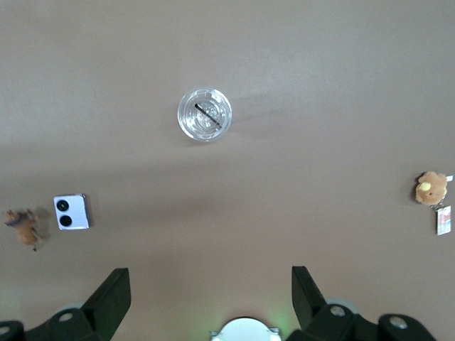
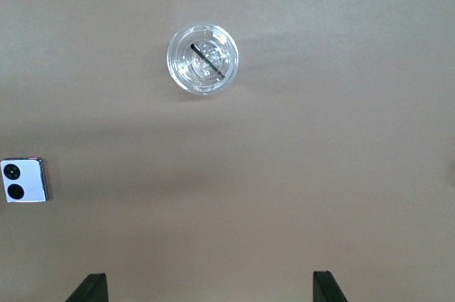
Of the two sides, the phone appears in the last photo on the left.
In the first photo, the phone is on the left.
